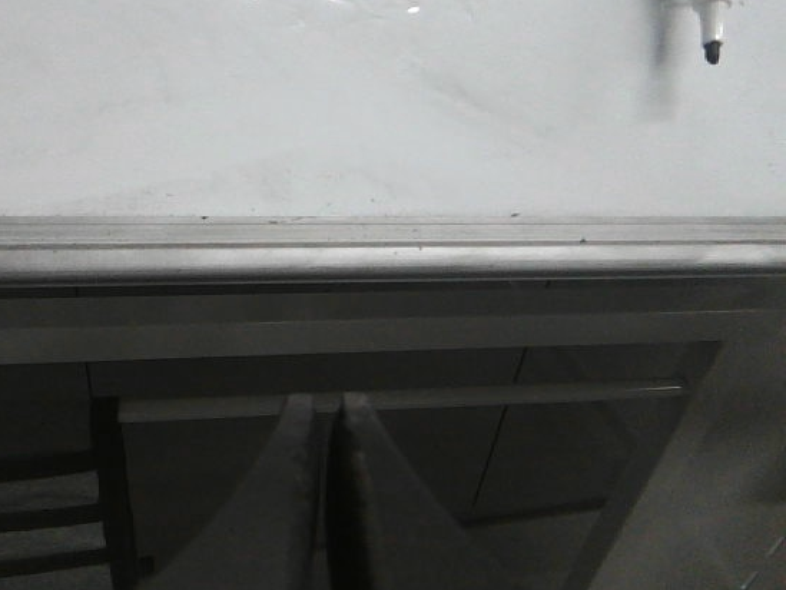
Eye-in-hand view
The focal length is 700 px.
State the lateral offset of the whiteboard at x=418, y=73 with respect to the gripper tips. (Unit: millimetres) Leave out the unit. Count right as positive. 34
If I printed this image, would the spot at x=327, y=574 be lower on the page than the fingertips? yes
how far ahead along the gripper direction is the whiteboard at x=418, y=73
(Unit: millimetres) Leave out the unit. 151
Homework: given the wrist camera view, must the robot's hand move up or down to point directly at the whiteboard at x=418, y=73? up
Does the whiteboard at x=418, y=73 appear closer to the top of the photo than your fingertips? yes
